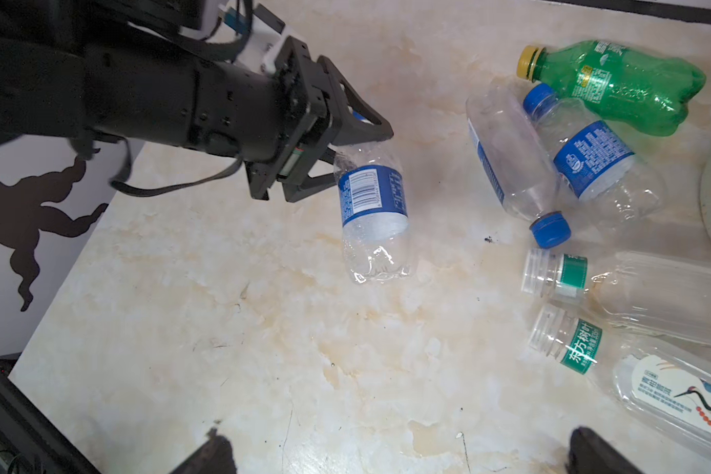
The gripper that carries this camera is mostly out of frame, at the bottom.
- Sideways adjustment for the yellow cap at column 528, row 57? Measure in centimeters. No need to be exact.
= 14 right
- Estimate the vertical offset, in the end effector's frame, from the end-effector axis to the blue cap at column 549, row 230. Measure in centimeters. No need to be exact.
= 4 down
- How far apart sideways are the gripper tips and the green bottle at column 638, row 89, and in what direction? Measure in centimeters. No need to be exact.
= 22 right
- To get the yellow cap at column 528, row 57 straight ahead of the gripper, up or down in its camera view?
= up
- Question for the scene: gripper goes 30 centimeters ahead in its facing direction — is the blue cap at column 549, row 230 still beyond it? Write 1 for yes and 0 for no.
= 0
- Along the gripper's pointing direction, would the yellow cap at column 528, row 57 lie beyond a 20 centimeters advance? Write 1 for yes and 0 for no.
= 1
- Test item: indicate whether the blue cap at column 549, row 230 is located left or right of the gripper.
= right
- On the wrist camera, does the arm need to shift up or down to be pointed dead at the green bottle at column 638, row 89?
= up
